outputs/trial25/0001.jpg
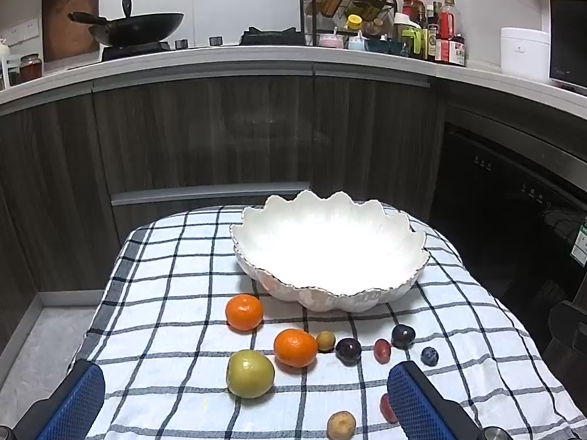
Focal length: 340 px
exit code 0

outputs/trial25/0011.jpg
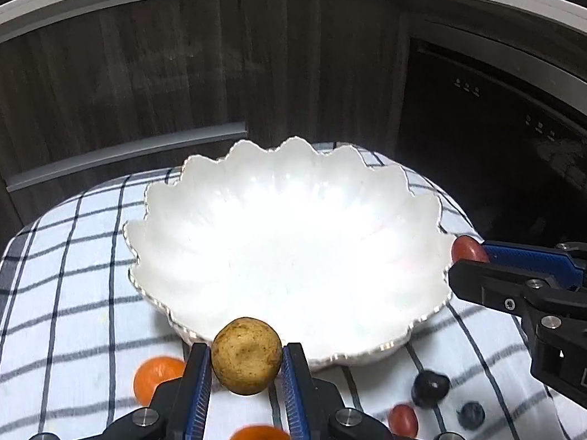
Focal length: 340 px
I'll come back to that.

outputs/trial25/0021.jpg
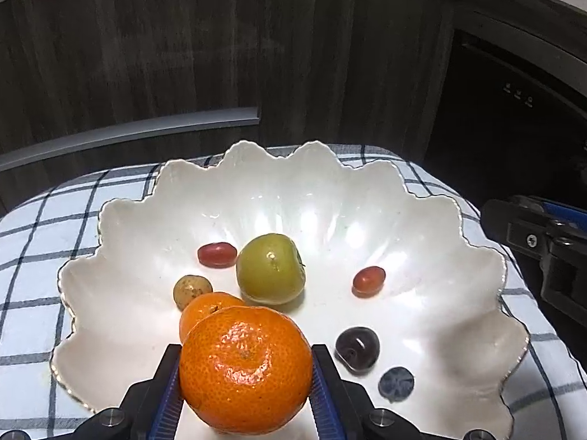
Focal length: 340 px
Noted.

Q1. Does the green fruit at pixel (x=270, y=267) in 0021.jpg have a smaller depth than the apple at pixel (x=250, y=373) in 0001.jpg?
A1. Yes.

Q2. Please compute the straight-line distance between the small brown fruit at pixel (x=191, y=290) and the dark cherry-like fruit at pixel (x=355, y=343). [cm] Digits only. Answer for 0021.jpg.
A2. 11.2

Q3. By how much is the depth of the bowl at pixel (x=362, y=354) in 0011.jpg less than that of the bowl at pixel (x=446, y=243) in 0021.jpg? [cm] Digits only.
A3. 4.1

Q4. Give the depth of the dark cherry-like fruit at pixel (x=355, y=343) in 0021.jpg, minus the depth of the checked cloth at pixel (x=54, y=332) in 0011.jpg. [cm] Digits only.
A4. -8.1

